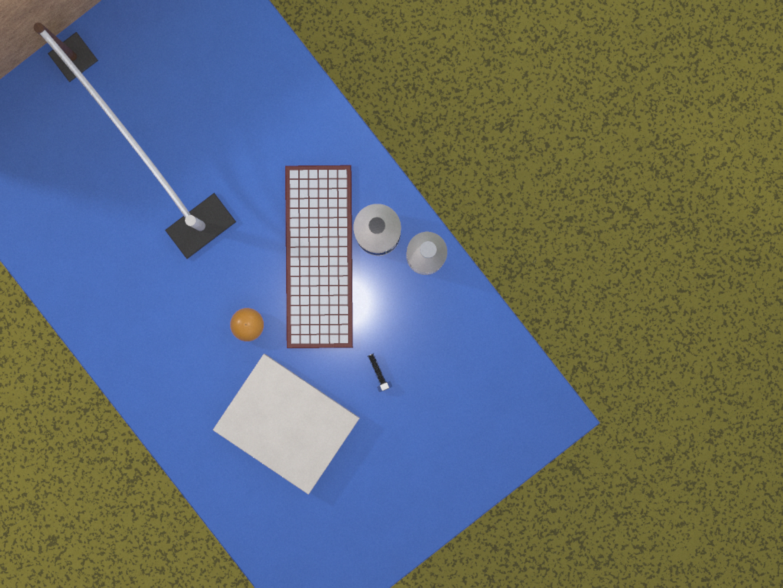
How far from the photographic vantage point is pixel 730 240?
4.614 m

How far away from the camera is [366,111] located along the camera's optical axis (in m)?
4.620

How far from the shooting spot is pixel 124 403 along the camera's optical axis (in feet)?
13.013

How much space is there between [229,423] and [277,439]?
9.9 centimetres

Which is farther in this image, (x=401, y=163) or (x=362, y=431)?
(x=401, y=163)

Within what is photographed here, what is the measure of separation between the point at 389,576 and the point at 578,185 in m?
1.121

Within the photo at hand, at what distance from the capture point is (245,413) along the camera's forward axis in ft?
12.882

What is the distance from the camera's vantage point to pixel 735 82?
4621mm

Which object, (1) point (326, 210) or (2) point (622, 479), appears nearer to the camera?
(1) point (326, 210)

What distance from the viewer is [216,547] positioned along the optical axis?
460.2 cm

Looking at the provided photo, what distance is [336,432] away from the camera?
392.6 cm

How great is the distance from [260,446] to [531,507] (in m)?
0.909

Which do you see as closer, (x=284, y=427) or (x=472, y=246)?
(x=284, y=427)

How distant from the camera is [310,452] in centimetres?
392.5

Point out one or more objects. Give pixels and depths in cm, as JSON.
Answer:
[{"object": "keyboard", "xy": [319, 256], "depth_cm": 395.7}, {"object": "bottle", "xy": [377, 230], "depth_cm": 366.1}]

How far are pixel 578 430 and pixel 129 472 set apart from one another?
1165 mm

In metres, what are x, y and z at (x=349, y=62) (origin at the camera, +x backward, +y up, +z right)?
(-4.622, 0.529, -0.097)

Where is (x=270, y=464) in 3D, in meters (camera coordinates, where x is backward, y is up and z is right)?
(-3.925, -0.331, -0.235)
